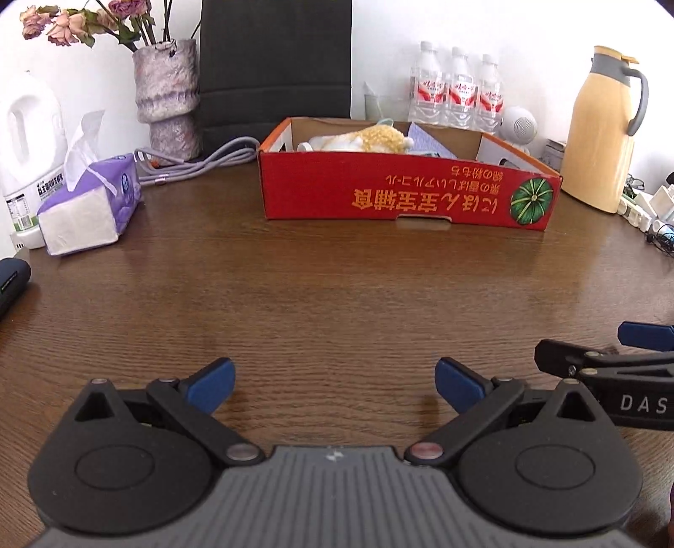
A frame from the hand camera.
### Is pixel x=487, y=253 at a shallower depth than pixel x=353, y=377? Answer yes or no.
No

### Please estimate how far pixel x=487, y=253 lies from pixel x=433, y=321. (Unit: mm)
115 millimeters

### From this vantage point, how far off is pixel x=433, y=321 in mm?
197 millimeters

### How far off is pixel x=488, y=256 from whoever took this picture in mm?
263 millimeters

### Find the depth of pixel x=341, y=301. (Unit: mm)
212 millimeters

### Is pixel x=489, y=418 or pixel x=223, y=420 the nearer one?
Pixel x=489, y=418

